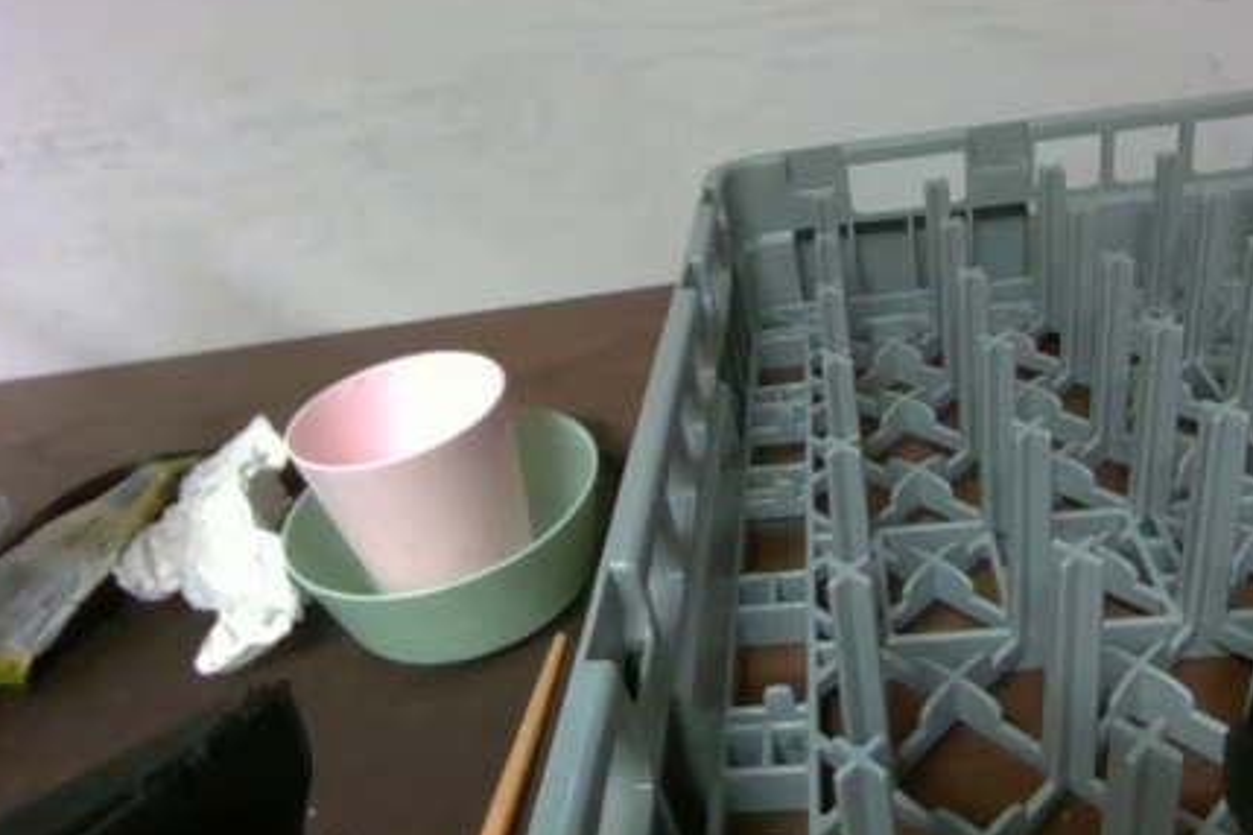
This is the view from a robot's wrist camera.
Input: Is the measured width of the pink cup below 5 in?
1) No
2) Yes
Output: 2)
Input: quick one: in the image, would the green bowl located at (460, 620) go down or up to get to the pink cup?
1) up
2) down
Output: 1)
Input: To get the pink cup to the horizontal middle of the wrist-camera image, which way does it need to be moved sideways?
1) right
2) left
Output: 1)
